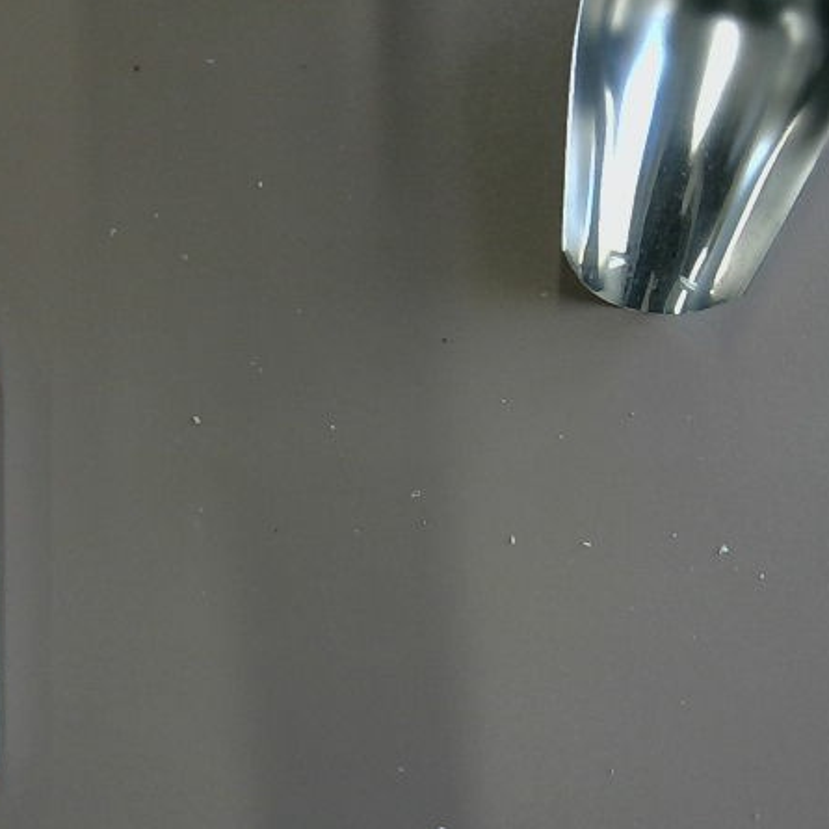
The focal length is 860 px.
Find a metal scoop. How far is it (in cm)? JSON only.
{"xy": [709, 84], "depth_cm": 30.0}
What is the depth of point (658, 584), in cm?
33.6
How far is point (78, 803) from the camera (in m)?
0.368
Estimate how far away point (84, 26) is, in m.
0.352
